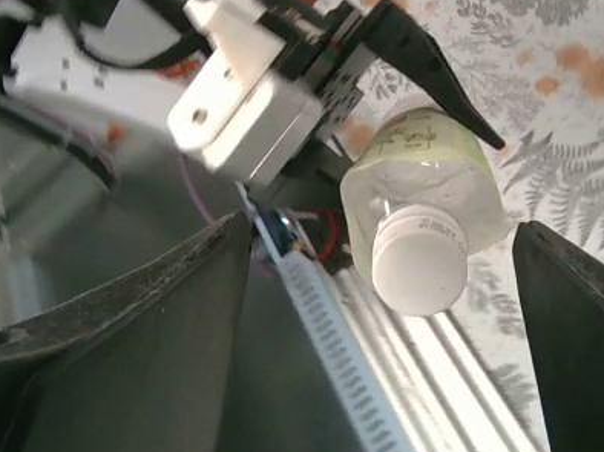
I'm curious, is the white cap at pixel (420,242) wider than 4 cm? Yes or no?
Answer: no
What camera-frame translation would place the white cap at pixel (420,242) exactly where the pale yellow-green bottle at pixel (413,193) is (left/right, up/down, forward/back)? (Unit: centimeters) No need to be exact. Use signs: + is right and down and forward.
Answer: [0, -1, 4]
